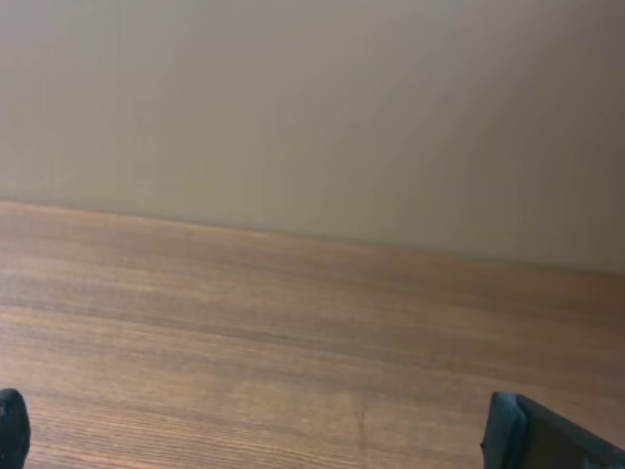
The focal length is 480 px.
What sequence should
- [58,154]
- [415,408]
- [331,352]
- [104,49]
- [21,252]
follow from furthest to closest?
[58,154] > [104,49] > [21,252] > [331,352] > [415,408]

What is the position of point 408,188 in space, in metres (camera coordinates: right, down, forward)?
(0.118, -0.058, 0.620)

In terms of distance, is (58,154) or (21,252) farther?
(58,154)

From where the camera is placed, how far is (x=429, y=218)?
63.8 centimetres

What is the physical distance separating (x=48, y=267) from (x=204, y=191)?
0.213 meters

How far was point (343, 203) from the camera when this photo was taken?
0.626 metres

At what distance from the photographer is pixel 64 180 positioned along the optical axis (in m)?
0.602

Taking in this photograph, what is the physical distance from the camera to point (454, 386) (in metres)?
0.408

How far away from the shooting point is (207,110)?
1.880 feet

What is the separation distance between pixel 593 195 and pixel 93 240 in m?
0.610

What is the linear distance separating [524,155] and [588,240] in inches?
5.94

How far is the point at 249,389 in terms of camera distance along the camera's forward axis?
36.3 centimetres

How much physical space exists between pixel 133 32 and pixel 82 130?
0.137 m

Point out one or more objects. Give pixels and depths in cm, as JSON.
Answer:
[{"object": "plain beige wall", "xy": [238, 75], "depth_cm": 55.7}]

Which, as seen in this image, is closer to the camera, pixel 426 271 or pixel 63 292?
pixel 63 292

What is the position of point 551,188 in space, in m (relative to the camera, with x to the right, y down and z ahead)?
(0.292, -0.057, 0.625)

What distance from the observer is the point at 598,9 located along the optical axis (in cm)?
54.2

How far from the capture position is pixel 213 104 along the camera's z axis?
1.870 ft
